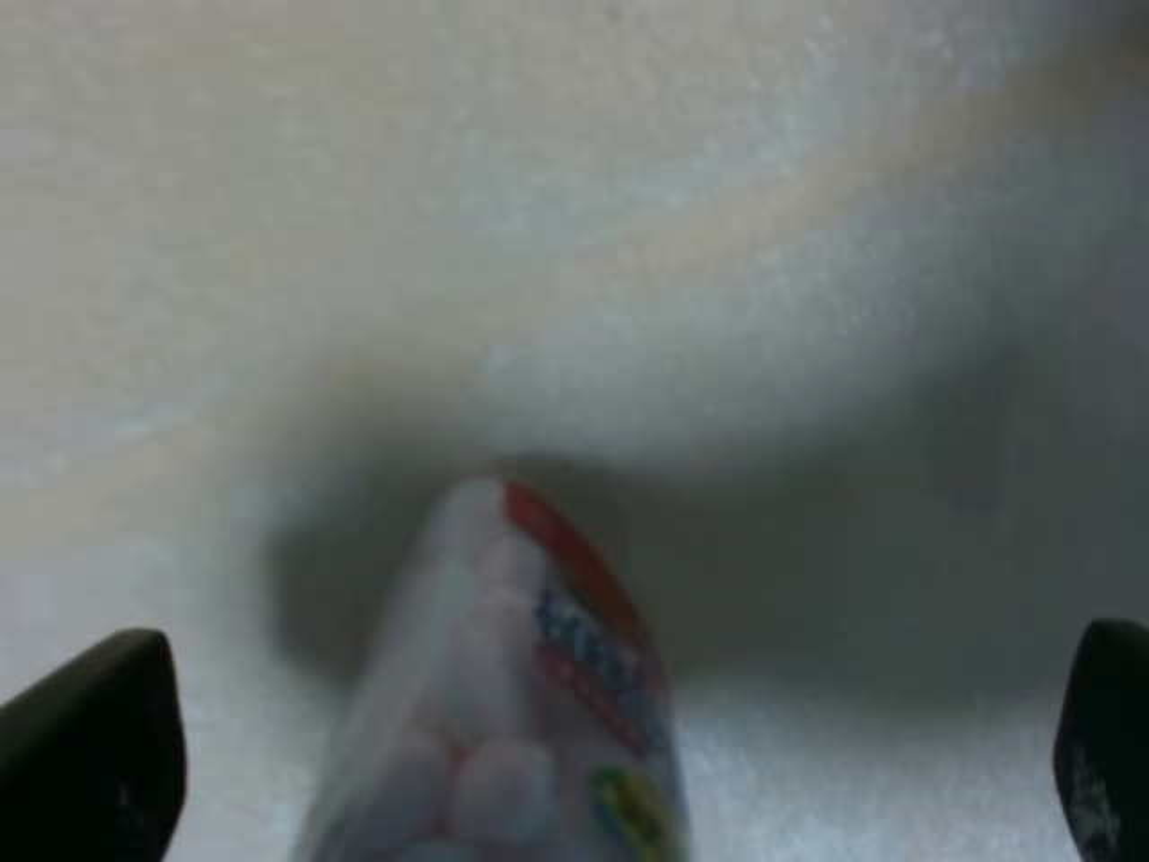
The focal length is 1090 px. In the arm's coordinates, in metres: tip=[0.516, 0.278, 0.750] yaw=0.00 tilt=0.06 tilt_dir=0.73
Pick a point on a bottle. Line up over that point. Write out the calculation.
Bottle: at (510, 719)
Spot straight below the gripper: (614, 702)
Offset right in the image ≈ -0.011 m
Offset up in the image ≈ 0.007 m
Image right, in the arm's axes = (cos(yaw), sin(yaw)) = (cos(0.00), sin(0.00)) = (1.000, 0.000)
Image up, in the arm's axes = (-sin(yaw), cos(yaw)) = (0.000, 1.000)
Move = offset right × image right + offset up × image up = -0.011 × (1.000, 0.000) + 0.007 × (0.000, 1.000) = (-0.011, 0.007) m
Goal = tip + move = (0.516, 0.278) + (-0.011, 0.007) = (0.505, 0.285) m
Distance to move = √((-0.011)² + 0.007²) = 0.013 m
Lined up before the move (within 0.02 m)? 0.013 < 0.02, so yes
